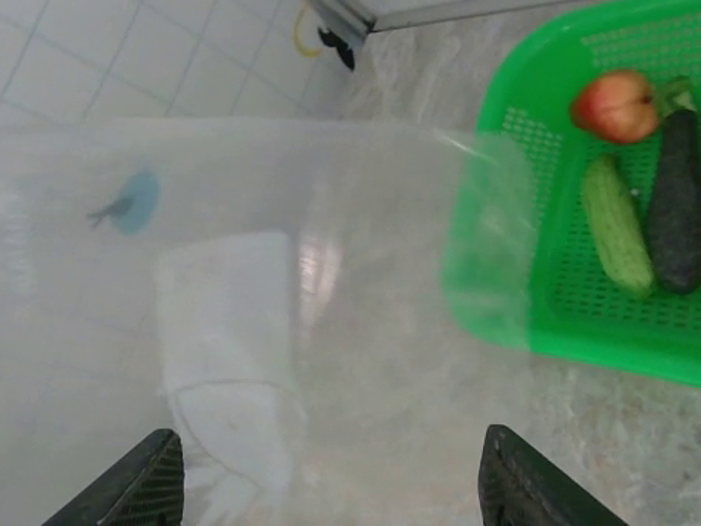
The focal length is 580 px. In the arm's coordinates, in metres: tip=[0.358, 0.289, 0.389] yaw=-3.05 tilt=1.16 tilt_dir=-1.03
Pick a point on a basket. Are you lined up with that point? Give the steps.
Basket: pixel (692, 28)
Going straight down, the gripper lands: right of the image
Error right in the image ≈ 0.056 m (as if seen from straight overhead; perspective puts the point's pixel left of the landing spot)
Error up in the image ≈ 0.309 m
Image right, in the arm's axes = (cos(yaw), sin(yaw)) = (cos(-3.05), sin(-3.05)) = (-0.996, -0.091)
Image up, in the arm's axes = (-sin(yaw), cos(yaw)) = (0.091, -0.996)
Move = error right · image right + error up · image up = 0.056 · (-0.996, -0.091) + 0.309 · (0.091, -0.996) = (-0.028, -0.313) m
Goal = tip + move = (0.358, 0.289) + (-0.028, -0.313) = (0.330, -0.024) m
Length of the move = √((-0.028)² + (-0.313)²) = 0.314 m
Lined up (within 0.02 m)? 0.314 ≥ 0.02, so no
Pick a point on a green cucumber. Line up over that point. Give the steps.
Green cucumber: pixel (604, 195)
Going straight down, the gripper lands: right of the image
Error right in the image ≈ -0.040 m
Error up in the image ≈ 0.235 m
Image right, in the arm's axes = (cos(yaw), sin(yaw)) = (cos(-3.05), sin(-3.05)) = (-0.996, -0.091)
Image up, in the arm's axes = (-sin(yaw), cos(yaw)) = (0.091, -0.996)
Move = error right · image right + error up · image up = -0.040 · (-0.996, -0.091) + 0.235 · (0.091, -0.996) = (0.061, -0.230) m
Goal = tip + move = (0.358, 0.289) + (0.061, -0.230) = (0.419, 0.059) m
Length of the move = √(0.061² + (-0.230)²) = 0.238 m
Lined up before the move (within 0.02 m)? 0.238 ≥ 0.02, so no
